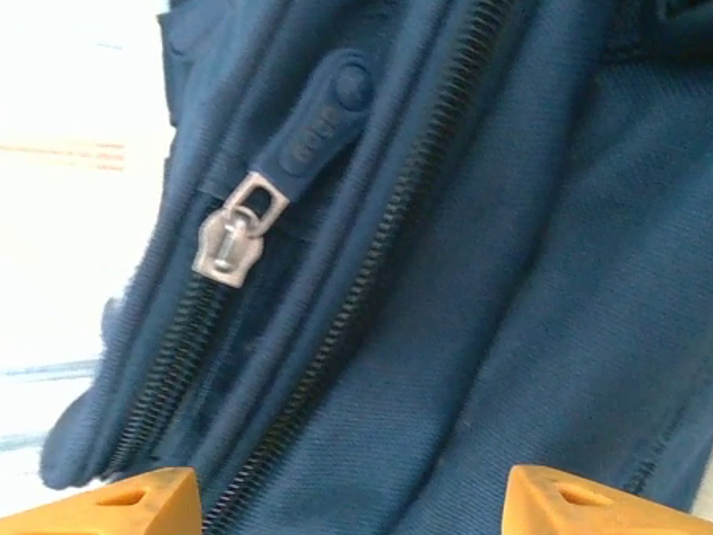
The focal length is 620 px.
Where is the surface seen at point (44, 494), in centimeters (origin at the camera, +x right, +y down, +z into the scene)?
(-32.0, 23.4, 62.7)

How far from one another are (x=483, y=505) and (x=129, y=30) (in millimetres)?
599

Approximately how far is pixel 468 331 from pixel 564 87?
55mm

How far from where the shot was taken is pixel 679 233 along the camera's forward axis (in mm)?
125

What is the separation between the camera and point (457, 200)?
13.1 centimetres

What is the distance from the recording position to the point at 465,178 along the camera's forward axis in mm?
130

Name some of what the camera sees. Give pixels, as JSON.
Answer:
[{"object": "zip slider", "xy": [236, 236]}]

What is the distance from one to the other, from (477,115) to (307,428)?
0.075 m

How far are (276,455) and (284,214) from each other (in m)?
0.053

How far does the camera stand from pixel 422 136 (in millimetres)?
115

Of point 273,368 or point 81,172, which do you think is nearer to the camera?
point 273,368

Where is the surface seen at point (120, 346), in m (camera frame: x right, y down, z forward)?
(-0.049, 0.016, 0.127)

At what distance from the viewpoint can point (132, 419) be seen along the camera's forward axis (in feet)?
0.426

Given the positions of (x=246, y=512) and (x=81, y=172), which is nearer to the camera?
(x=246, y=512)

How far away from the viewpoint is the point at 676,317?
127 mm

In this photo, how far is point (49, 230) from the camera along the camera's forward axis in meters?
0.620

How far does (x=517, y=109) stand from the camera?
0.127 m
